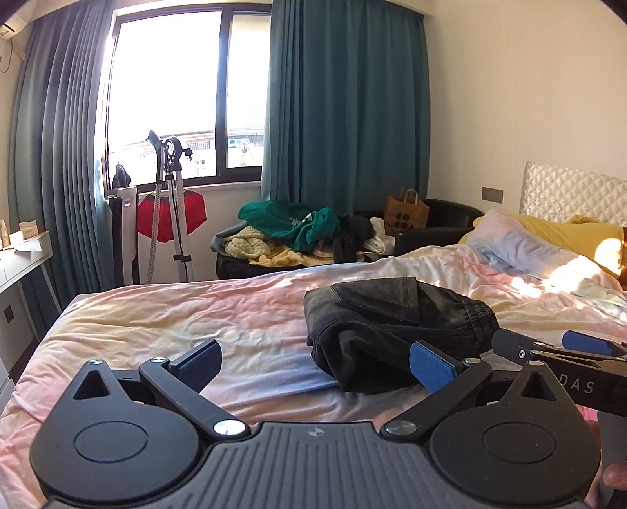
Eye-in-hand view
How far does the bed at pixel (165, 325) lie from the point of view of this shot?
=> 56.6 cm
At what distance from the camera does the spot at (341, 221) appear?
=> 165.6 cm
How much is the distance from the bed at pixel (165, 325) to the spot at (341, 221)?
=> 125.5 cm
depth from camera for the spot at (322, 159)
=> 186.4 cm
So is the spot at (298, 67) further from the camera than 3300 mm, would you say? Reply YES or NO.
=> NO
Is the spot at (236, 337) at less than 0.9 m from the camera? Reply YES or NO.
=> YES
